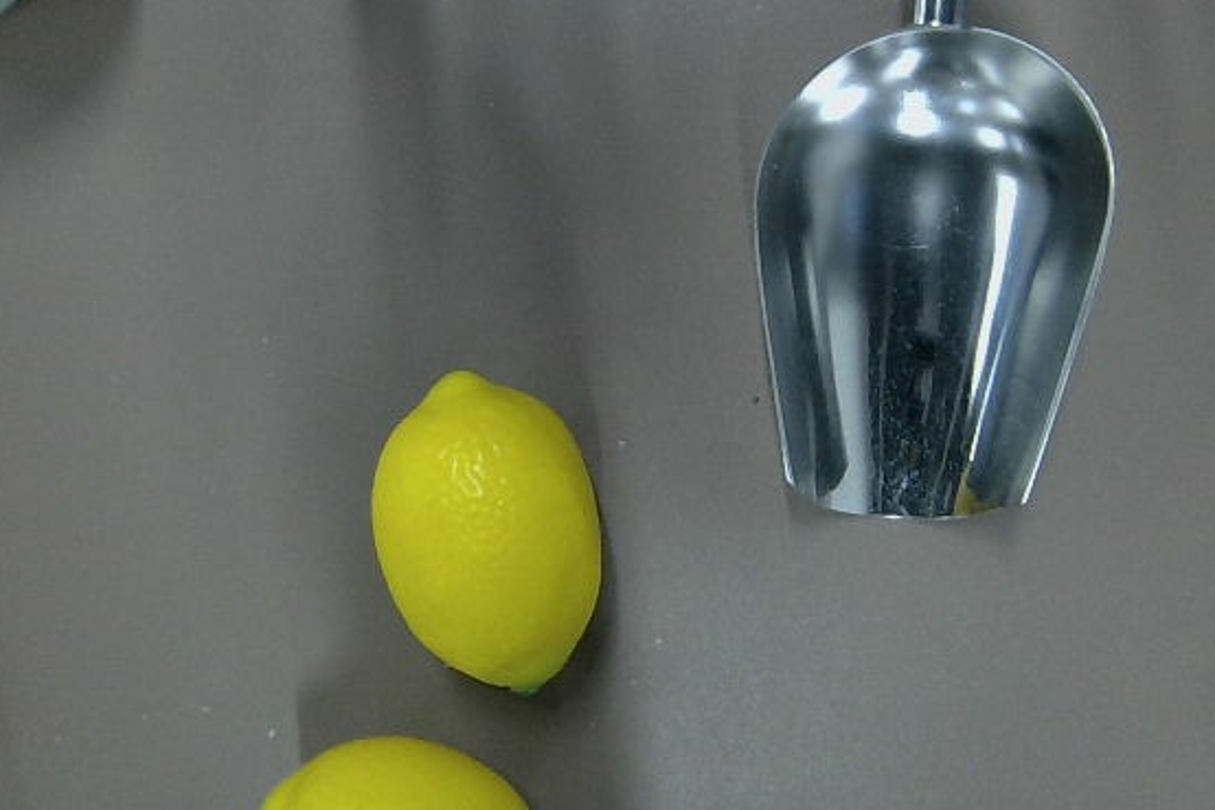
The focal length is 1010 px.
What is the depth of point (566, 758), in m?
0.333
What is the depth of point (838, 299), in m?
0.299
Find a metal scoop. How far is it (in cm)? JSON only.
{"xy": [930, 273], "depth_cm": 29.3}
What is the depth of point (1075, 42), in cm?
32.3
